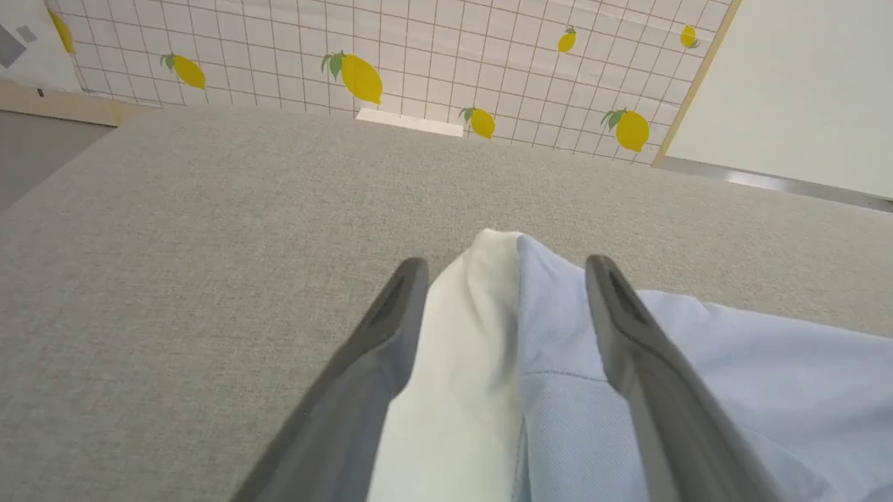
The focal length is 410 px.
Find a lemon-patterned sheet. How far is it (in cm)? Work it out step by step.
Position in the image: (538, 46)
Opposite edges: (74, 56), (703, 56)
Span in the image = 703 − 74 = 629 px
Real span ≈ 127.2 cm
Distance = focal length × real span / span in the image = 410 × 127.2 / 629 = 82.9 cm
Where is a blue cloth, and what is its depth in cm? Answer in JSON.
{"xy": [885, 423], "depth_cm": 20.5}
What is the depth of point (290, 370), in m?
0.185
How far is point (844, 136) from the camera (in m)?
1.147
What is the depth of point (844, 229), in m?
0.407
